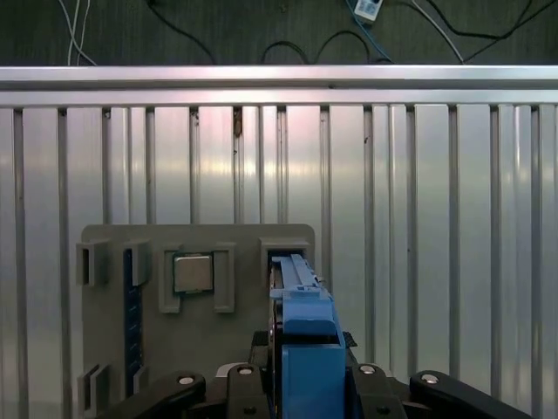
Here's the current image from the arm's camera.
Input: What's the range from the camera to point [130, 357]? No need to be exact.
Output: 29 cm.
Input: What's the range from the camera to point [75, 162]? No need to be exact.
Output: 31 cm.
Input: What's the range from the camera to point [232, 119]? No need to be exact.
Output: 32 cm.
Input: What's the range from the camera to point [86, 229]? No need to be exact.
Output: 31 cm.
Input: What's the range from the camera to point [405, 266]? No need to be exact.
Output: 32 cm.
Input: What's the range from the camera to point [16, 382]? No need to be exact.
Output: 31 cm.
